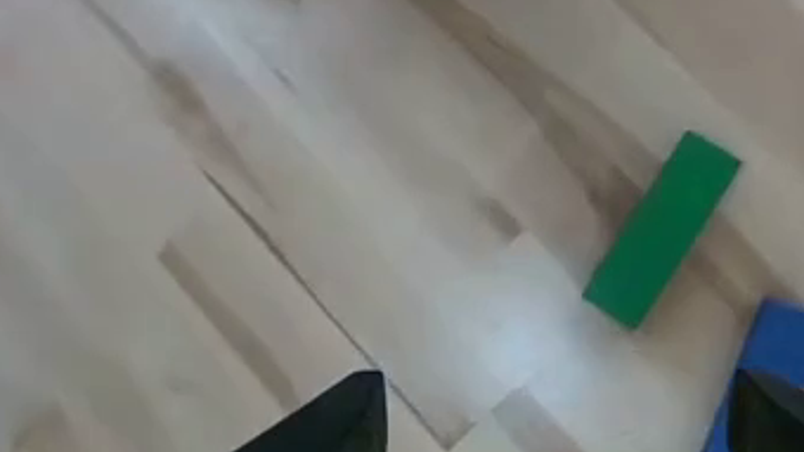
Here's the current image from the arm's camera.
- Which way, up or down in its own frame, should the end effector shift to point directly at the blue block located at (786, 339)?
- Down
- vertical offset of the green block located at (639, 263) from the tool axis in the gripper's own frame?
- 1.6 in down
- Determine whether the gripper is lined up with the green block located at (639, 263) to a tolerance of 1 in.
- Nope
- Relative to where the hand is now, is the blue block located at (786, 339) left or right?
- Right
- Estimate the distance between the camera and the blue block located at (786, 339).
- 10.9 in
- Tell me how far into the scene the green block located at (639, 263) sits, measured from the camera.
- 11.3 in
